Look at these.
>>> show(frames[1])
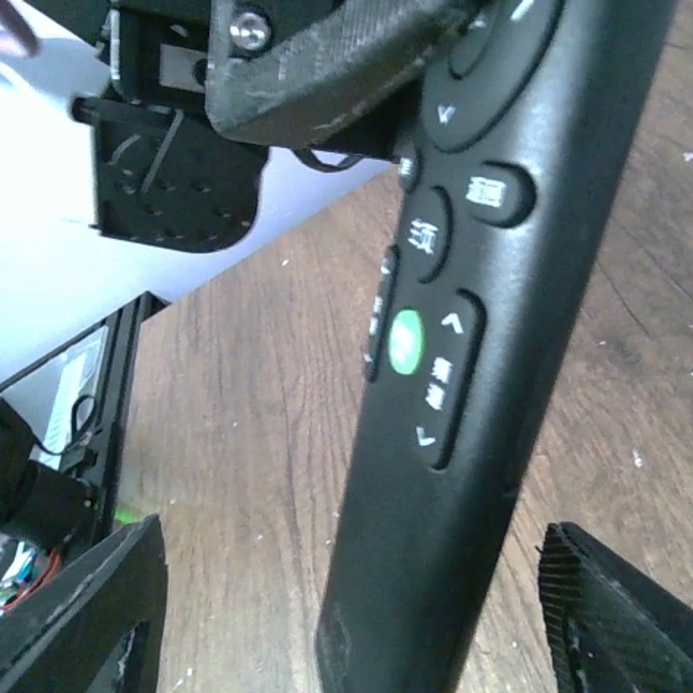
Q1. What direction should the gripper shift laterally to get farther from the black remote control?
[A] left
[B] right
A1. [A]

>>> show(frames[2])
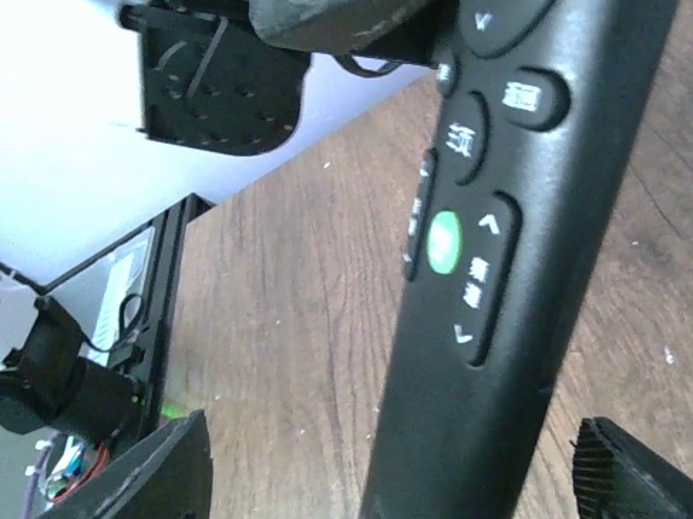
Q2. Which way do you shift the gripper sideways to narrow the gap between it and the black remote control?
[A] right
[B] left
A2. [A]

